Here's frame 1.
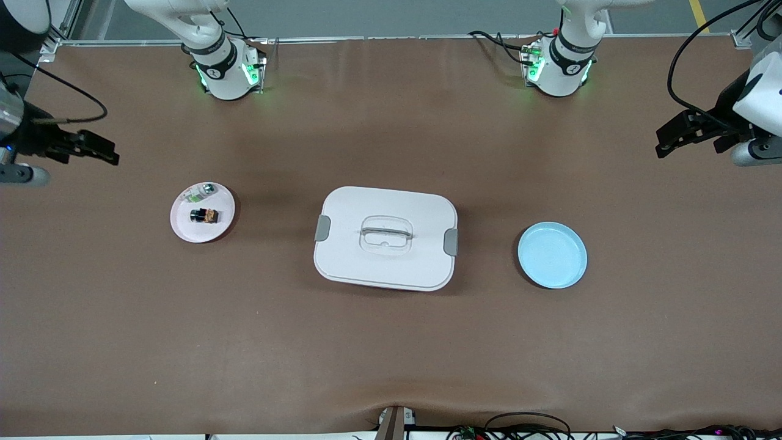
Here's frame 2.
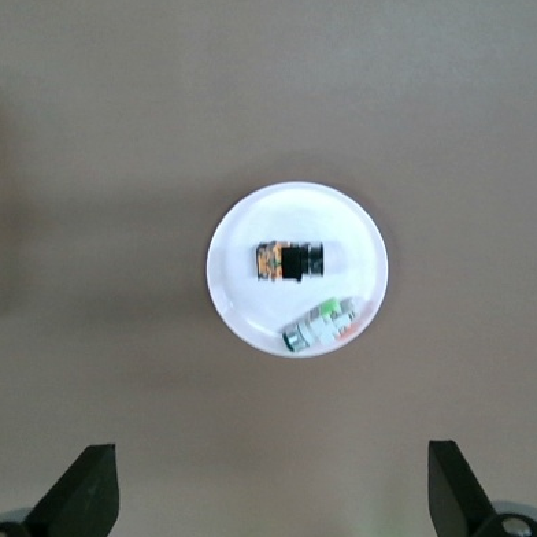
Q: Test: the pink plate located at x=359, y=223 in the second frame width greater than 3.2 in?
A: yes
